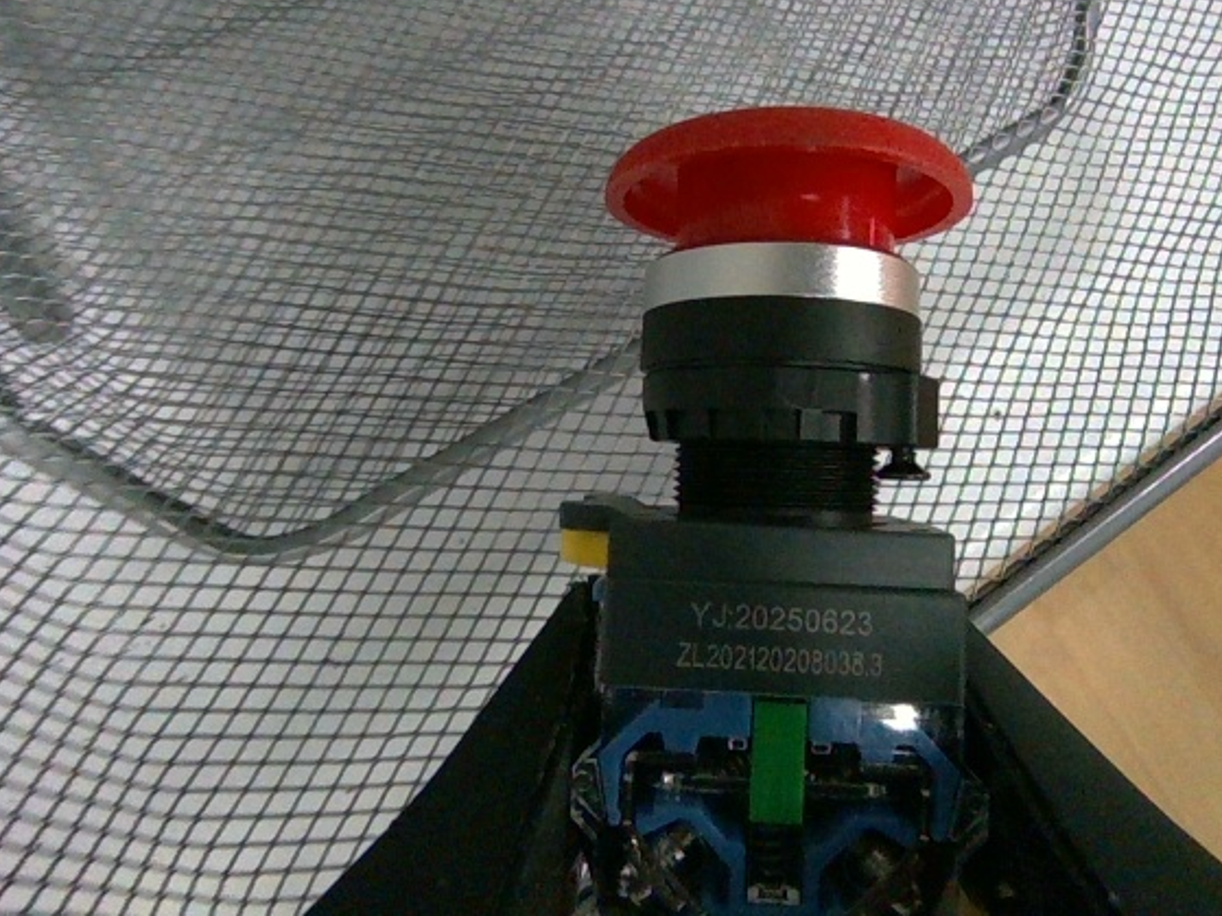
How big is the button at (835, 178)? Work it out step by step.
Real size ≈ 3.3 cm
Opposite edges: (611, 176), (969, 180)
Size in the image = √((969 - 611)² + (180 - 176)²) = 358 px
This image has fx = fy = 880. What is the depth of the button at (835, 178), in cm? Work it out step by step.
Depth = focal length · real size / size in the image = 880 · 3.3 / 358 = 8.1 cm
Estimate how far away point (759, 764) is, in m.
0.076
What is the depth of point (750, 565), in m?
0.075
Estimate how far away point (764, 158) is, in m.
0.080
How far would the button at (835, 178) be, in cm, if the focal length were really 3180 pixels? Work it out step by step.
Depth = focal length · real size / size in the image = 3180 · 3.3 / 358 = 29.3 cm
